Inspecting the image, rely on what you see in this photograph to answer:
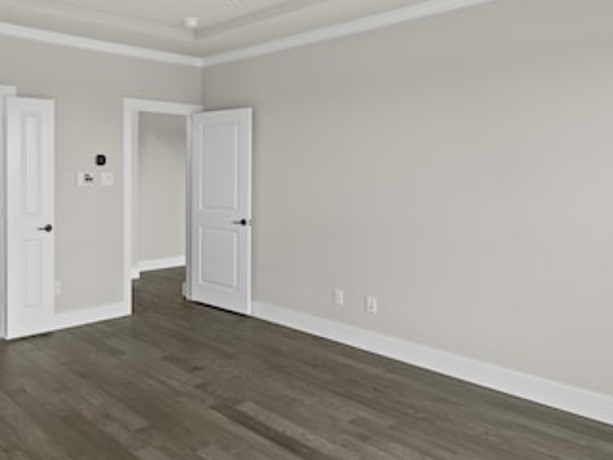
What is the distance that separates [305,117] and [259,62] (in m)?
0.86

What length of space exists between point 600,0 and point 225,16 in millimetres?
2736

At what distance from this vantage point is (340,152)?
5026 mm

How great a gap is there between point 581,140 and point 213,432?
290 cm

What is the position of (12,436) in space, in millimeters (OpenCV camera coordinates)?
(-1681, 1183, 2992)

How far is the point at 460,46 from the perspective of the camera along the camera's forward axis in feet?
14.0

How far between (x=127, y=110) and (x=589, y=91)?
3886mm

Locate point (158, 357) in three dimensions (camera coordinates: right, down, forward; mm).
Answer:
(-1214, 1025, 4405)

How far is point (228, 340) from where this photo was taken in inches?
196

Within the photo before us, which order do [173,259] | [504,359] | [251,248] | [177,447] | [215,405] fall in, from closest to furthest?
[177,447], [215,405], [504,359], [251,248], [173,259]

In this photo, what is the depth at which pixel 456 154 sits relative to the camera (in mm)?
4388

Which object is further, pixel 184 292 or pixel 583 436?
pixel 184 292

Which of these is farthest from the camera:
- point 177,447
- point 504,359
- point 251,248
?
point 251,248

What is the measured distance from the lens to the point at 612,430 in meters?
3.86

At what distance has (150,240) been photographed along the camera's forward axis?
7.95 meters

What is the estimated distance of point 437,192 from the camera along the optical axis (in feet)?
14.8

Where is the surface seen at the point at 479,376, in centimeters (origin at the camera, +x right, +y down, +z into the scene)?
(118, 102, 442)

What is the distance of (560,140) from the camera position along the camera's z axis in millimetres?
3943

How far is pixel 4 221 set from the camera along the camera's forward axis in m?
4.44

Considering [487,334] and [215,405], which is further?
[487,334]

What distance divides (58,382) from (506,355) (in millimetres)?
3152

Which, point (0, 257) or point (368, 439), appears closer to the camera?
point (368, 439)

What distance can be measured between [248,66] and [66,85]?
6.23 feet
